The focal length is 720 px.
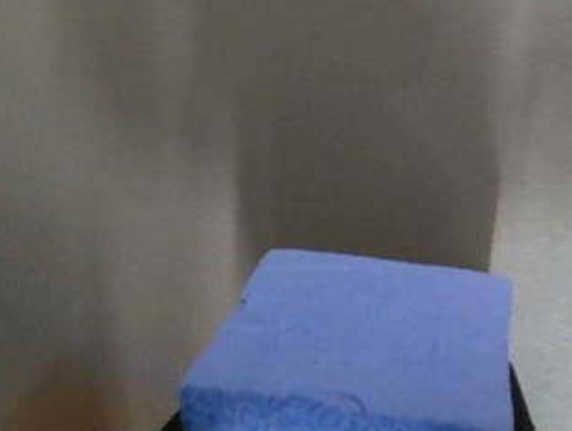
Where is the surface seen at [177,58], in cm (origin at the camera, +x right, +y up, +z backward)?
(-2.8, 4.2, -19.3)

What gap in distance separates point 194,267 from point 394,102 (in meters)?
0.08

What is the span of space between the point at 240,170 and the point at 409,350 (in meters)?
0.09

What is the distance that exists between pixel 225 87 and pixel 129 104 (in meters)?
0.03

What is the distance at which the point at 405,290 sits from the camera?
15.1 centimetres

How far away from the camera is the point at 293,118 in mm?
189

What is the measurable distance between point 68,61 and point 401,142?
0.306 ft

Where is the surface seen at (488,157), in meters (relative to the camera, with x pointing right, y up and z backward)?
(0.052, 0.015, -0.178)

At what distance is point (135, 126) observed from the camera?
20.4 centimetres

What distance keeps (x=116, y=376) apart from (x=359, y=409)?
0.13 meters

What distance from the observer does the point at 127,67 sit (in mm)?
198

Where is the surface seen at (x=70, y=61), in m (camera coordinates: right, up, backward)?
(-0.058, 0.042, -0.203)

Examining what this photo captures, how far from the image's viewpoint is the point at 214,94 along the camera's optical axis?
194mm

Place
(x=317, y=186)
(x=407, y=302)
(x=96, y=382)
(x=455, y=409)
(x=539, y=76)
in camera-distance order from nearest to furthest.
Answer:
(x=455, y=409) < (x=407, y=302) < (x=539, y=76) < (x=317, y=186) < (x=96, y=382)

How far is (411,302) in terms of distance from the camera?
0.480ft

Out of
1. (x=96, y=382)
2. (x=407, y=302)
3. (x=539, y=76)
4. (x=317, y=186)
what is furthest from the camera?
(x=96, y=382)

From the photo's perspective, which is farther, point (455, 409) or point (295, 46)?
point (295, 46)

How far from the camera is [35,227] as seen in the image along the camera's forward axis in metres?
0.22

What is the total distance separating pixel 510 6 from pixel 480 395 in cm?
9.4

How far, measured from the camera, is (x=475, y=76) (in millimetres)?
172

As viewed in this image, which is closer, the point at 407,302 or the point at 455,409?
the point at 455,409

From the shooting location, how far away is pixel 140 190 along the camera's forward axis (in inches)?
8.26

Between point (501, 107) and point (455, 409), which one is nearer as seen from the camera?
point (455, 409)
